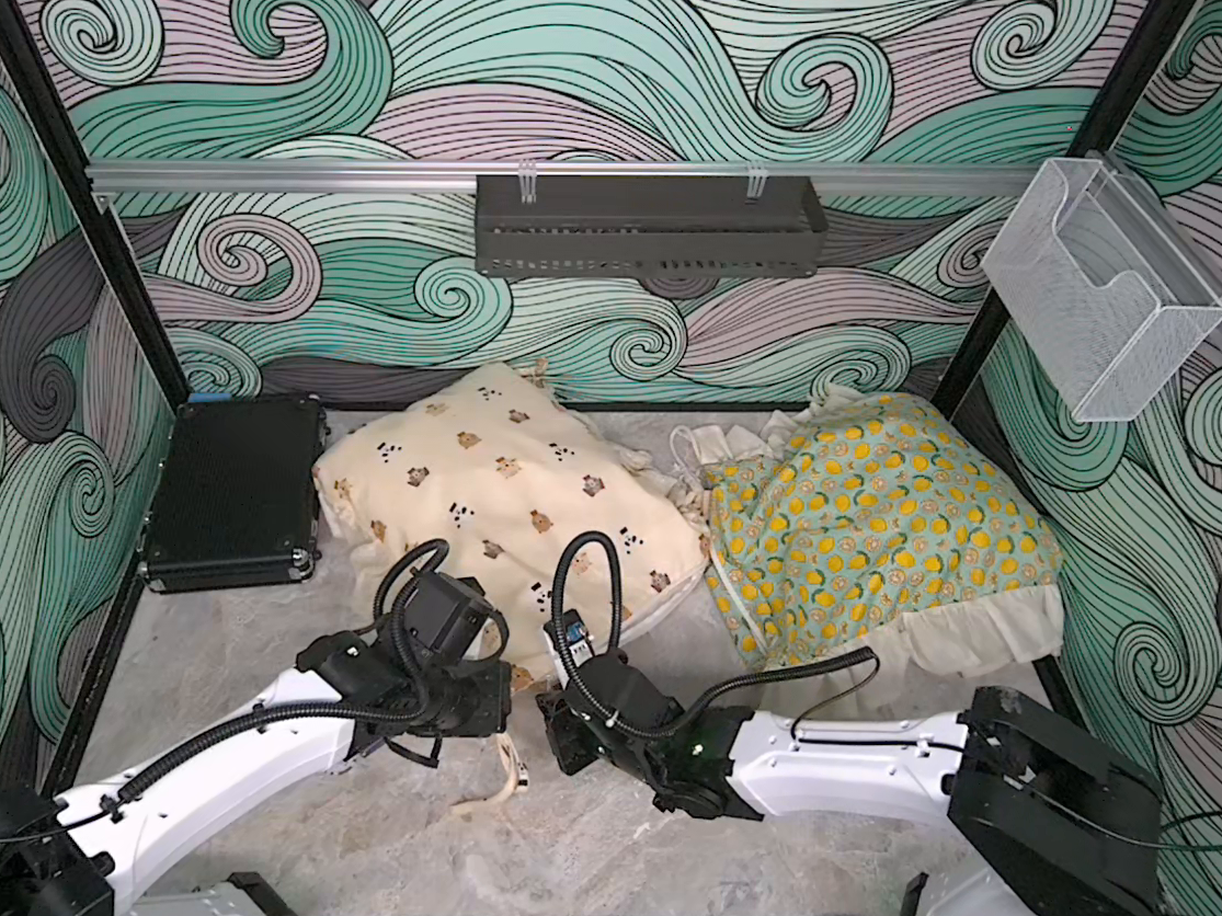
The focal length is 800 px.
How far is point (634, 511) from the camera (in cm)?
100.1
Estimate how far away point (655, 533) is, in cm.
100.3
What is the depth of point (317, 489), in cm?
107.5
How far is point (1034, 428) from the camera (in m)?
1.071
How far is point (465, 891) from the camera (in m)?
0.801
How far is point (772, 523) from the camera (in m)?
1.053
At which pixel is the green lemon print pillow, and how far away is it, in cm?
(844, 526), 102.2 cm
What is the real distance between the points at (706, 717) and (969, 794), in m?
0.234
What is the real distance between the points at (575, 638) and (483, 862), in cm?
27.1
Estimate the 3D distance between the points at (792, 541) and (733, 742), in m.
0.470
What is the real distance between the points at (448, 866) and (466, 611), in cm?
33.4
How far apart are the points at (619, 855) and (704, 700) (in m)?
0.254
